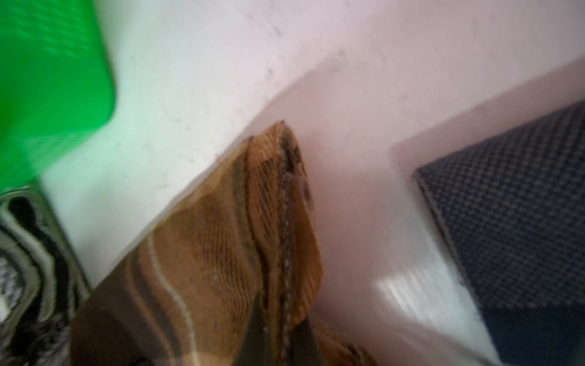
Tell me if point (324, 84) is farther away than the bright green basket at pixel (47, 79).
no

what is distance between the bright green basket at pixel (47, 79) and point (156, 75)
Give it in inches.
about 2.6 in

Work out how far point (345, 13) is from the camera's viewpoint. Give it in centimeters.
about 10.2 cm

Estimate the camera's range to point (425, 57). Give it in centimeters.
about 9.1 cm

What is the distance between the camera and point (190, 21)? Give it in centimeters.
about 14.4 cm

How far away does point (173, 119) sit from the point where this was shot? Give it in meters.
about 0.162 m

